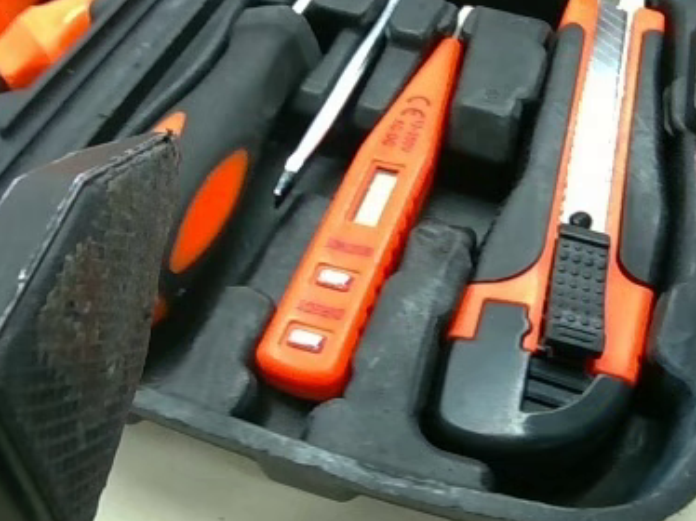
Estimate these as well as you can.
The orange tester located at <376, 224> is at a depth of 15.6 cm.
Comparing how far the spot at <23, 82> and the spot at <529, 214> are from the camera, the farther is the spot at <23, 82>.
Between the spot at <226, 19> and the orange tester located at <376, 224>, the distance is 7.5 cm.
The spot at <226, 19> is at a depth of 19.0 cm.
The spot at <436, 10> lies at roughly 19.0 cm from the camera.
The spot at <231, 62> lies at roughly 17.7 cm from the camera.
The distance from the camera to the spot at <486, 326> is 14.1 cm.
